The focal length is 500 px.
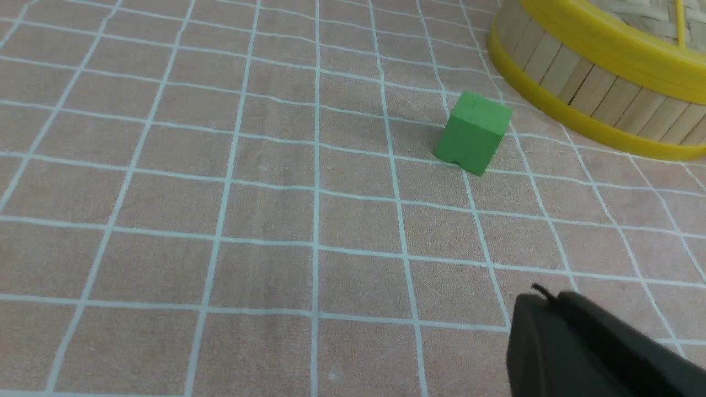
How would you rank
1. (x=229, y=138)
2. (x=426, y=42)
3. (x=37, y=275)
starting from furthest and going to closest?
(x=426, y=42), (x=229, y=138), (x=37, y=275)

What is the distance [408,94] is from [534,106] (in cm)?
10.8

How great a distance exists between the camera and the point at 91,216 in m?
0.232

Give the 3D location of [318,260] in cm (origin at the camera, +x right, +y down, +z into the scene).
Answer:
(-1.8, 2.8, 24.6)

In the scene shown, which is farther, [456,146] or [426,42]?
[426,42]

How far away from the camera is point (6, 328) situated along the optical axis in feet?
0.621

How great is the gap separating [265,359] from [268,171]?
0.367 feet

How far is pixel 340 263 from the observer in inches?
9.78

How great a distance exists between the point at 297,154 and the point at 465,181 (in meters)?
0.107

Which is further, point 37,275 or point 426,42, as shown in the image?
point 426,42

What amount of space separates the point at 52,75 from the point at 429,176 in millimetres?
231

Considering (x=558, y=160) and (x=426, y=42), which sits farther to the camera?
(x=426, y=42)

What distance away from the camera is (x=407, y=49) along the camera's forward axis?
414 mm

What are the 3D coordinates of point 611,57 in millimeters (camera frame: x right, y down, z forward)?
(177, -102, 347)

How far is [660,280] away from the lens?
0.967ft

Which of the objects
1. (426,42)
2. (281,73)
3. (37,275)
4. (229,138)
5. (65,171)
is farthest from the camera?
(426,42)

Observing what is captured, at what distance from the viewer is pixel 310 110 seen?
1.073 ft

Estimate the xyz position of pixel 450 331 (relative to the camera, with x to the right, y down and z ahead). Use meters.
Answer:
(0.045, 0.060, 0.237)

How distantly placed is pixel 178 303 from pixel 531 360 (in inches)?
6.22

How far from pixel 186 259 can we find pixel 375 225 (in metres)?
0.100

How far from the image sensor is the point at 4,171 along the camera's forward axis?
237mm

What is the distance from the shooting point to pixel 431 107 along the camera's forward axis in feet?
1.192

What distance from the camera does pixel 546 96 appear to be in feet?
1.276
